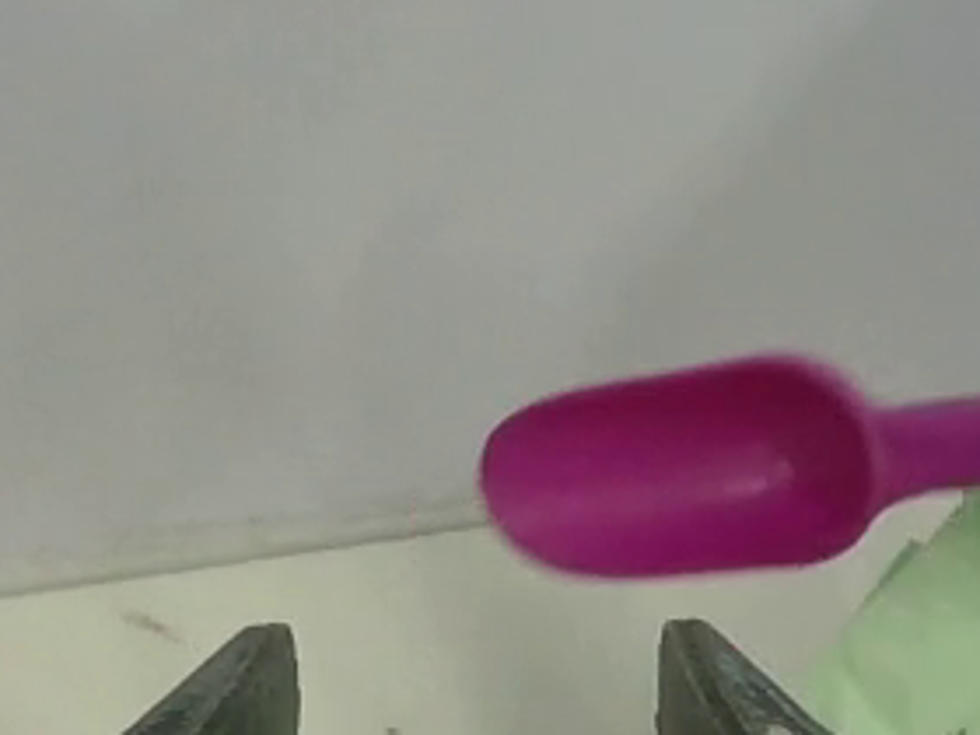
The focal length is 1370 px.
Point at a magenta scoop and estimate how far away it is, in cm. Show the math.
Pixel: (740, 460)
Opposite edges: (755, 357), (771, 563)
Apparent size = √((771 − 755)² + (563 − 357)²) = 207 px
True size ≈ 5.6 cm
Distance from the camera = focal length × true size ÷ apparent size = 1370 × 5.6 ÷ 207 = 37.1 cm
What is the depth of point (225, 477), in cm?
70.5
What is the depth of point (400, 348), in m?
0.688
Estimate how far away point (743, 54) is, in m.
0.644
